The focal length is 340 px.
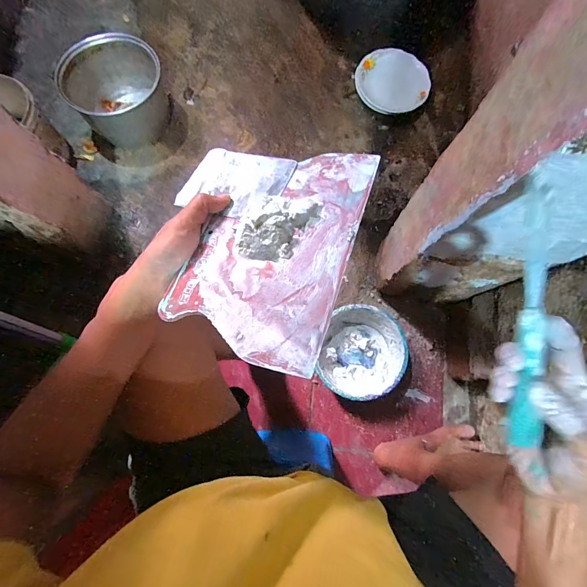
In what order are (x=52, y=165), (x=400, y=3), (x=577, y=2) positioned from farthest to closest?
1. (x=400, y=3)
2. (x=52, y=165)
3. (x=577, y=2)

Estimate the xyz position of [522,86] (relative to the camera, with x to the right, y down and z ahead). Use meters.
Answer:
(0.208, -0.188, 0.306)

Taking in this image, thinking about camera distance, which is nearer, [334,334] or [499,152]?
[499,152]

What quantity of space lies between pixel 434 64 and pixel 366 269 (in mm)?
640

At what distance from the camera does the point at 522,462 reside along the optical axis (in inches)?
10.72

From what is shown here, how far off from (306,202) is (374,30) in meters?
0.97

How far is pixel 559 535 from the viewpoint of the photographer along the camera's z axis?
26.5 centimetres

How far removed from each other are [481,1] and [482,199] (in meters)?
0.83

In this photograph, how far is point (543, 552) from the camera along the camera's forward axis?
0.897ft

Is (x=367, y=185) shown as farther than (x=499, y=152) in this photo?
No

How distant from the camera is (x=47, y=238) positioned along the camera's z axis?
2.103 ft

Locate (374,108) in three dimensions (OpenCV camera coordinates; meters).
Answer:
(0.236, -0.537, 0.975)

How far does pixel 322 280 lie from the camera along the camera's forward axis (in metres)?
0.25

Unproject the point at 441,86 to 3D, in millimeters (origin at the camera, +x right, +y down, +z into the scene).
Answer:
(422, -590, 962)

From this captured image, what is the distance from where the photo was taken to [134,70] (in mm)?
944

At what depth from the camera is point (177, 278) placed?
11.50 inches

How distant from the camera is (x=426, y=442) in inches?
27.27

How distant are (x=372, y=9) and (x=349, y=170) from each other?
93.0cm

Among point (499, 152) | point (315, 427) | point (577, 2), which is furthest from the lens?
point (315, 427)

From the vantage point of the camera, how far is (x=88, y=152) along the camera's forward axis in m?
0.91

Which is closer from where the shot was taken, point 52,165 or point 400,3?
point 52,165

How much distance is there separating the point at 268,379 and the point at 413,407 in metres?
0.34

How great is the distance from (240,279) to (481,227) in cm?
29.3
